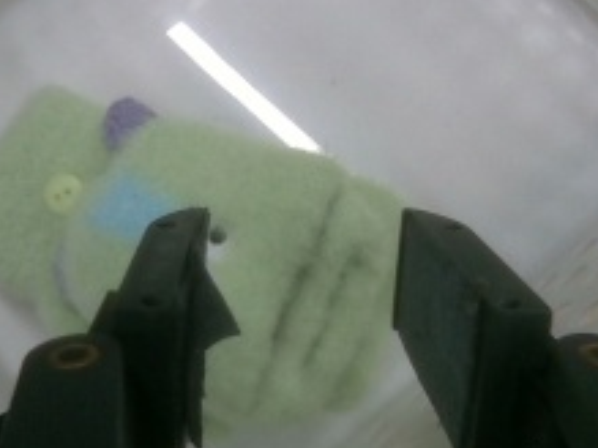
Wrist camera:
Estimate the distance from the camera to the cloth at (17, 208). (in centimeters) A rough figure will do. 16 cm.
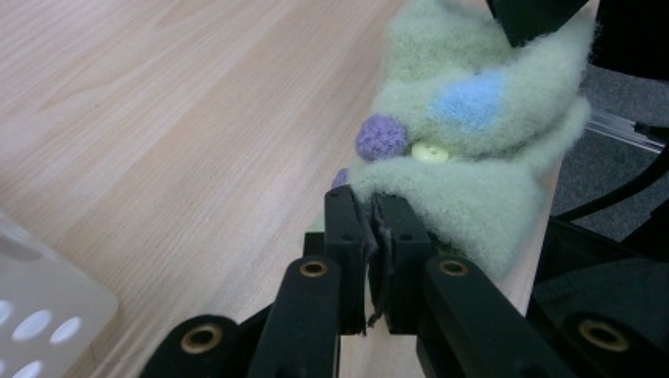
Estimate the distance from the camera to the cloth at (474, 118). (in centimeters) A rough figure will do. 11 cm.
